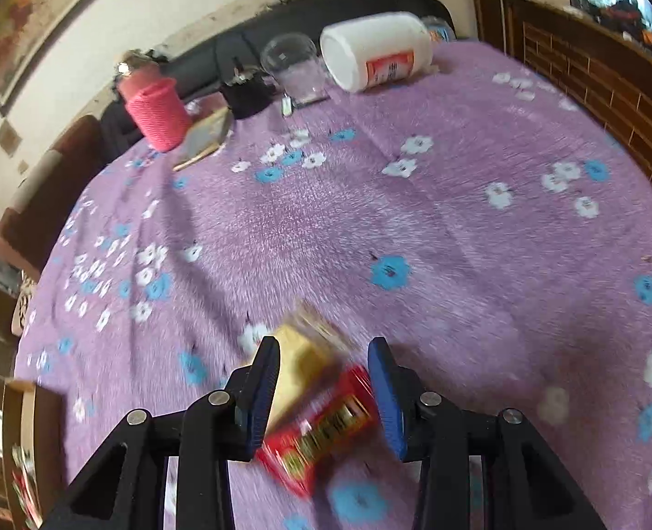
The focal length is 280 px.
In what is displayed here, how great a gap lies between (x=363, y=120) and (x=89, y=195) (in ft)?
1.84

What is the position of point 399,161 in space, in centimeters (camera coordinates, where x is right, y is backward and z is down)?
(5.6, -19.9, -7.8)

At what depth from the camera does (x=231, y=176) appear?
25.6cm

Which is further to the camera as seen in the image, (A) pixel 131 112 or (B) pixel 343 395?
(A) pixel 131 112

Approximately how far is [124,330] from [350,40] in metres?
0.34

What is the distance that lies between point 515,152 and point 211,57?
51.26 inches

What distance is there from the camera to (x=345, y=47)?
0.22 metres

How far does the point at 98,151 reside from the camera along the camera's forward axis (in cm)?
113.0

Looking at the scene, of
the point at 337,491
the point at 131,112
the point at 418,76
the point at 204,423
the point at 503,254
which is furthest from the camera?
the point at 131,112

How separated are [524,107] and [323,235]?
0.766 feet

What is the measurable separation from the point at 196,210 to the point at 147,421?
21.9 centimetres

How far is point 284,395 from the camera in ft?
0.41

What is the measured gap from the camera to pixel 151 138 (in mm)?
347

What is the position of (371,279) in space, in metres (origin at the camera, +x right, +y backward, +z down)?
(0.025, -0.156, 0.008)

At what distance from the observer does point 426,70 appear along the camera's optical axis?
0.865 ft

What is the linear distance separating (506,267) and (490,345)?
0.04 m

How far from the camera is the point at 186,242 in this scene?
0.703 feet

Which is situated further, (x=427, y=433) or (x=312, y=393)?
(x=312, y=393)

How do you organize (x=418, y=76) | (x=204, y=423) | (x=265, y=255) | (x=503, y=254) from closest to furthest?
(x=204, y=423)
(x=503, y=254)
(x=265, y=255)
(x=418, y=76)

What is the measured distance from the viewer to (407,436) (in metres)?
0.07

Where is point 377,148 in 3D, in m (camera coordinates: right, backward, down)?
(0.042, -0.214, -0.094)

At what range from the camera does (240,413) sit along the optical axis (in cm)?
7.0

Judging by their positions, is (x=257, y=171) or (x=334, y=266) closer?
(x=334, y=266)
